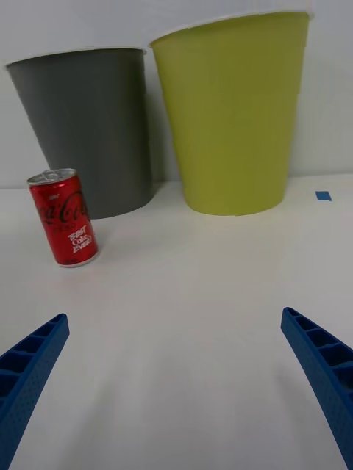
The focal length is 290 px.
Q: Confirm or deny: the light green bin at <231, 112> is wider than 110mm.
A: Yep.
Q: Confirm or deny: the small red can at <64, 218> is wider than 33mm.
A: Yep.
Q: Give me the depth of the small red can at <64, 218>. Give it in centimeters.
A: Around 30.8cm.
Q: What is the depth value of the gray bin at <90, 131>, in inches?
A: Around 15.5in.
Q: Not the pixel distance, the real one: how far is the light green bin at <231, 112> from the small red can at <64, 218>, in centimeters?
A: Around 22.6cm.
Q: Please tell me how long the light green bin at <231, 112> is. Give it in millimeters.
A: Around 234mm.
